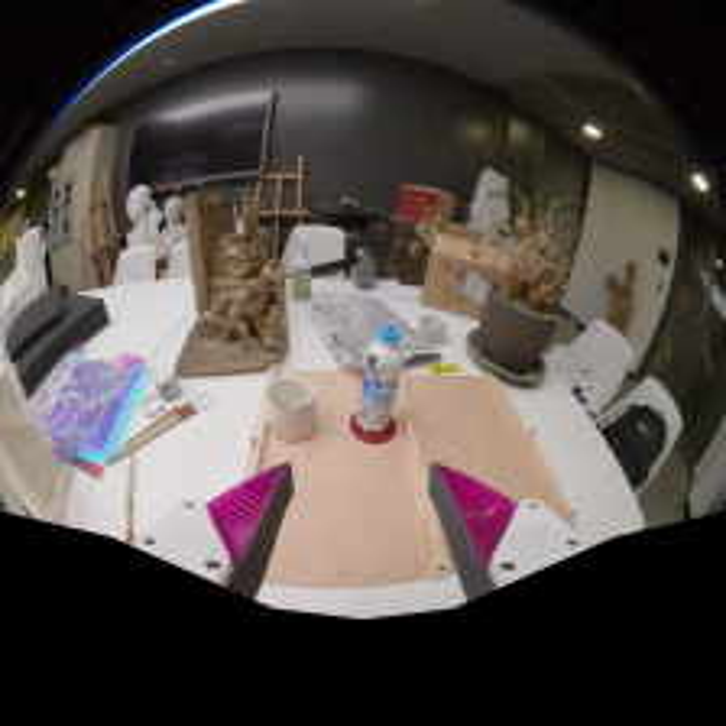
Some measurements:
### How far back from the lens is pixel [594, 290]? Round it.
291 centimetres

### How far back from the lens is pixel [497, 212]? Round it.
198 centimetres

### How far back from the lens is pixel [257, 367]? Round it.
60 centimetres

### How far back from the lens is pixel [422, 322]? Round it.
80 centimetres

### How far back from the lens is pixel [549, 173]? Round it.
234 centimetres

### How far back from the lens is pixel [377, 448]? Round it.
49 centimetres

